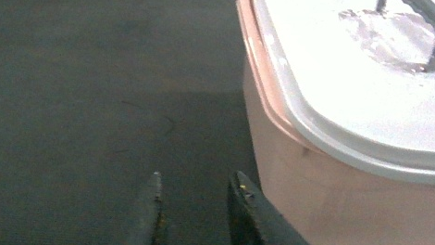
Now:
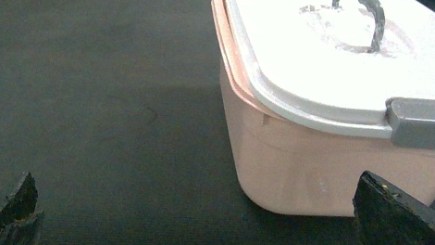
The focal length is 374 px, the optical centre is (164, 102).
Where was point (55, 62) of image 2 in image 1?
[67, 62]
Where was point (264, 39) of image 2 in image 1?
[301, 53]
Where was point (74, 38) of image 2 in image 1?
[87, 35]
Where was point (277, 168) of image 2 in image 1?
[314, 203]
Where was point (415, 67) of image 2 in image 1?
out of view
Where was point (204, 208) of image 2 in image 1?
[226, 236]
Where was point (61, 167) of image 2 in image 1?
[71, 184]
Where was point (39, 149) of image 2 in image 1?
[48, 162]
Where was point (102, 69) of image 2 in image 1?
[116, 70]
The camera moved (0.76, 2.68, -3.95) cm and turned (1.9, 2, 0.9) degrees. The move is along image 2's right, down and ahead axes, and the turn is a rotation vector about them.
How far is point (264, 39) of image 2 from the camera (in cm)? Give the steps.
Match in image 1: (301, 53)
Lens distortion: small
Without the rotation = (301, 53) rotated by (-1.9, -2, -0.9) degrees = (285, 64)
Disparity in y = 64 - 39 = 25 px
Pixels from centre = 64 - 102 = -38 px
Depth = (focal length · move down - pixels from centre · move ahead) / disparity = (374 · 2.68 - (-38) · (-3.95)) / 25 = (1002.32 - 150.1) / 25 = 852.22 / 25 = 34.1 cm
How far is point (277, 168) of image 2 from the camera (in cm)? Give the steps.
Match in image 1: (314, 203)
Lens distortion: small
Without the rotation = (314, 203) rotated by (-1.9, -2, -0.9) degrees = (302, 213)
Disparity in y = 213 - 168 = 45 px
Pixels from centre = 213 - 102 = 111 px
Depth = (focal length · move down - pixels from centre · move ahead) / disparity = (374 · 2.68 - 111 · (-3.95)) / 45 = (1002.32 - (-438.45)) / 45 = 1440.77 / 45 = 32.0 cm
